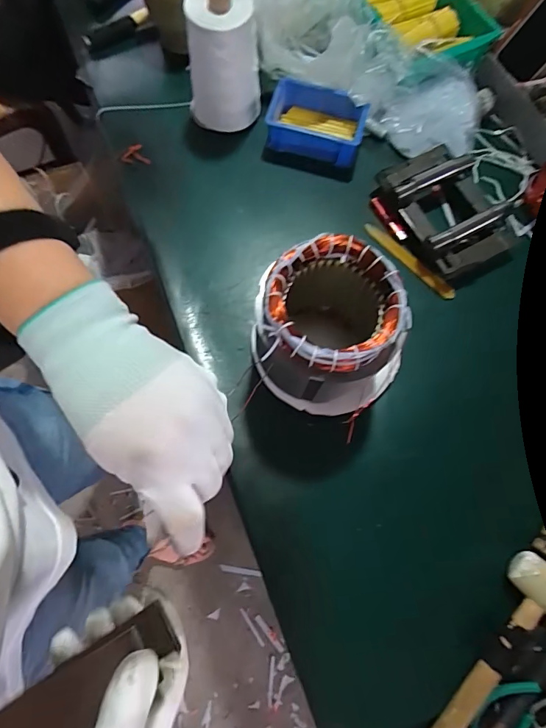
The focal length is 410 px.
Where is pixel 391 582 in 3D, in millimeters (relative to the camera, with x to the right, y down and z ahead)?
(169, 312, 586)

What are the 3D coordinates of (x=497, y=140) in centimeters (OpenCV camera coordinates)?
(35.6, -35.5, 65.2)

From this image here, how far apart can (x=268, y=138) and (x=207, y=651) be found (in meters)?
1.235

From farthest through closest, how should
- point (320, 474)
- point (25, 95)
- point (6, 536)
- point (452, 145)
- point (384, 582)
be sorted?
point (25, 95)
point (452, 145)
point (384, 582)
point (320, 474)
point (6, 536)

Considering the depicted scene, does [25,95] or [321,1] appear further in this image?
[25,95]

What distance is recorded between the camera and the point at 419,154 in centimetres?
64.0

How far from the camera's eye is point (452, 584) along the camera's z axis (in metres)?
0.567

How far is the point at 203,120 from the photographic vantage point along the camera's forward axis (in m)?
0.651

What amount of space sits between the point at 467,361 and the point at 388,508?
0.253 m

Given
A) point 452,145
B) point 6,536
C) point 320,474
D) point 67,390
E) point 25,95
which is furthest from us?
point 25,95

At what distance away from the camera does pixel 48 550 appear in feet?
1.046

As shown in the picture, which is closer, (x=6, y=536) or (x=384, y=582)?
(x=6, y=536)

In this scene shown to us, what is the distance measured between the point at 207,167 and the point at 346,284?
12.19 inches

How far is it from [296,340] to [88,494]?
106.7 cm

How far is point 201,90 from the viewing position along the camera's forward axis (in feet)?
2.036

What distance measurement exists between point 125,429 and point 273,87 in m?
0.647

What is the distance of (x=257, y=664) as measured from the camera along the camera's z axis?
3.650 feet

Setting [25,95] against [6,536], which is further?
[25,95]

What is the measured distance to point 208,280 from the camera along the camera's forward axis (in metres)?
0.589

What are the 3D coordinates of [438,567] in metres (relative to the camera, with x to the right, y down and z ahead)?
(0.235, 0.288, 0.583)

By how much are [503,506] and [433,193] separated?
47.5cm

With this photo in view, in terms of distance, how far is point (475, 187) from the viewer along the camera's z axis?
63.3 cm

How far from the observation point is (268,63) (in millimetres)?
641
